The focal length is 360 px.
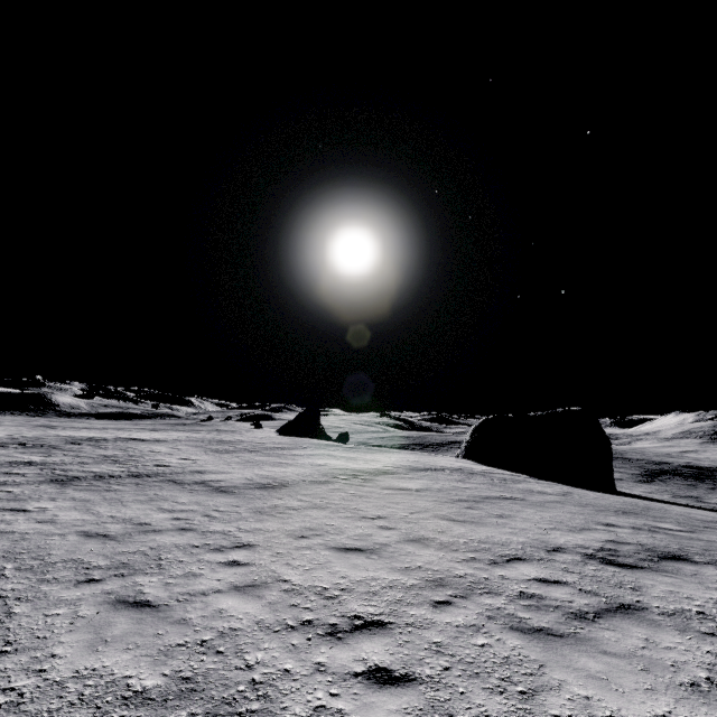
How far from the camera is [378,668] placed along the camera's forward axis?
13.2 ft

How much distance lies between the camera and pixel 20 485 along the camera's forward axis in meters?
13.9

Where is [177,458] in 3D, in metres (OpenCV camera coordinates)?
(-11.91, 6.60, 23.59)

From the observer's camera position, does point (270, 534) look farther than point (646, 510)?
No

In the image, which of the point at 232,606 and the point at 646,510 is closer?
the point at 232,606

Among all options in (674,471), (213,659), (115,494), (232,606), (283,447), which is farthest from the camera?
(674,471)

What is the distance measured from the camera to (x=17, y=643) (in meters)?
4.31

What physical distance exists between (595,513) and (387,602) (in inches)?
401

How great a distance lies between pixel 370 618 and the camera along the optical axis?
5070 mm

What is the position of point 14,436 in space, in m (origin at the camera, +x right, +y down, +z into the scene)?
(-32.40, 7.32, 33.72)

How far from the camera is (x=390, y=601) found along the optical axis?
18.4 ft

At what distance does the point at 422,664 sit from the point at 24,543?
28.7 ft

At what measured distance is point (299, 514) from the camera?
1076 cm

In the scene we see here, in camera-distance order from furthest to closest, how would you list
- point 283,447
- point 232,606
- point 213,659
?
1. point 283,447
2. point 232,606
3. point 213,659

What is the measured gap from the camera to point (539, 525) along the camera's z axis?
10281 millimetres

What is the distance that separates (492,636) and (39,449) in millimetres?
31850

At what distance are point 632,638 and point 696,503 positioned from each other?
5260 centimetres

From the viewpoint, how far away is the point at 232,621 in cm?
493

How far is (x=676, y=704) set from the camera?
3.60 m

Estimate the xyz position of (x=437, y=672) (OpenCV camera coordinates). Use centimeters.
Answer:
(88, 348, 397)

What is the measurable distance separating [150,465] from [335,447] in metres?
17.7

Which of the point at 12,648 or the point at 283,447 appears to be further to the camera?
the point at 283,447

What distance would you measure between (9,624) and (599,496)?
18.8 meters
